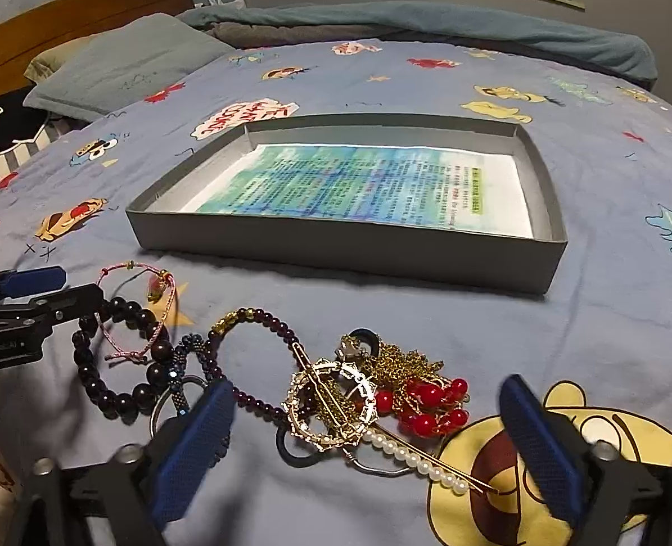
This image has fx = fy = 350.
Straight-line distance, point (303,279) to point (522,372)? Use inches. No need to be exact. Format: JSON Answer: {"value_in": 5}
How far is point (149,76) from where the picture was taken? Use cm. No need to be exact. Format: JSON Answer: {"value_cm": 75}
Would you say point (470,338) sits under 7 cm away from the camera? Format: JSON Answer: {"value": false}
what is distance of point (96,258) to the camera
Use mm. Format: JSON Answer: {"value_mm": 250}
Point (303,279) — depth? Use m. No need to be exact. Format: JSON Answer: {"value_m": 0.20}
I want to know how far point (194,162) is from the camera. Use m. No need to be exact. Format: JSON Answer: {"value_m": 0.30}
